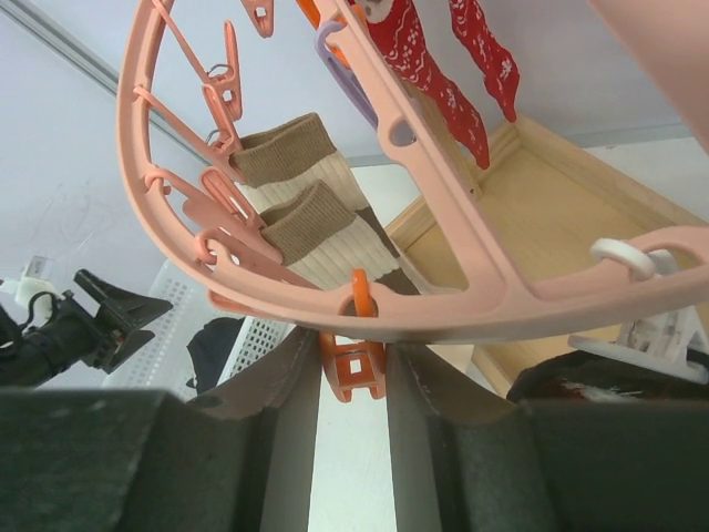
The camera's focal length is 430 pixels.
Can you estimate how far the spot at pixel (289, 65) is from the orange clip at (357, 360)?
~56.4 cm

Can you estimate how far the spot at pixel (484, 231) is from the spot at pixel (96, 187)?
~82.0 cm

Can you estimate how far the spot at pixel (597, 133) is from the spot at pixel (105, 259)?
~80.1 cm

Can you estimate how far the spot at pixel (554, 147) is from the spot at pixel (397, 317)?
~47.1 cm

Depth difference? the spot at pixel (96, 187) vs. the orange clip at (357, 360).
~61.4 cm

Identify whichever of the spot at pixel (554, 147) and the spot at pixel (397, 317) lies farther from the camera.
The spot at pixel (554, 147)

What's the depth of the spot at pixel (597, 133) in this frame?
~52.6 cm

